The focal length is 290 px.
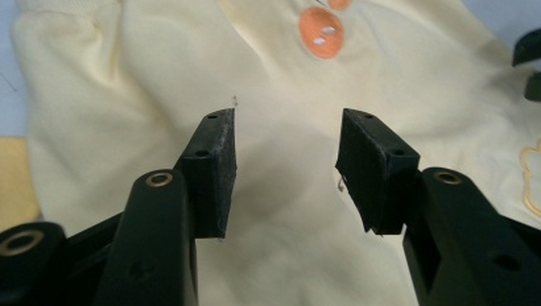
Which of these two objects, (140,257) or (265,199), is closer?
(140,257)

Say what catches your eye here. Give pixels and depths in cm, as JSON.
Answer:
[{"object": "pants", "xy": [277, 125], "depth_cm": 18.2}]

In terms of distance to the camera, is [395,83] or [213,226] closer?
[213,226]

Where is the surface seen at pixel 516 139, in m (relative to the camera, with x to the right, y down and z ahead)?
(0.198, -0.011, 0.226)

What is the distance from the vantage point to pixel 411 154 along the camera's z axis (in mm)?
78

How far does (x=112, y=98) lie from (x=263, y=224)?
0.373ft

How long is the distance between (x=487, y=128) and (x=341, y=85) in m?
0.127

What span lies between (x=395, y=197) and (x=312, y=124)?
11.3cm

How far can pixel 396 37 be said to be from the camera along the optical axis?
0.720 ft

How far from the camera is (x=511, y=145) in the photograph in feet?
0.739

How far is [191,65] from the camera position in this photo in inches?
6.93

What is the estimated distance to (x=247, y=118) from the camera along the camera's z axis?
180mm

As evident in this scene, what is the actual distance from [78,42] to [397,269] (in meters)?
0.234

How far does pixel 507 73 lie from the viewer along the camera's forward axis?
0.751 feet

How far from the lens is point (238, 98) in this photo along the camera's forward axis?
182 mm

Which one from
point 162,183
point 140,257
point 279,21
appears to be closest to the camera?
point 140,257

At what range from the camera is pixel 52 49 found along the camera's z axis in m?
0.164

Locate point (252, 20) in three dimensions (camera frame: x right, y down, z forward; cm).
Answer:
(-1.2, -9.2, 19.7)
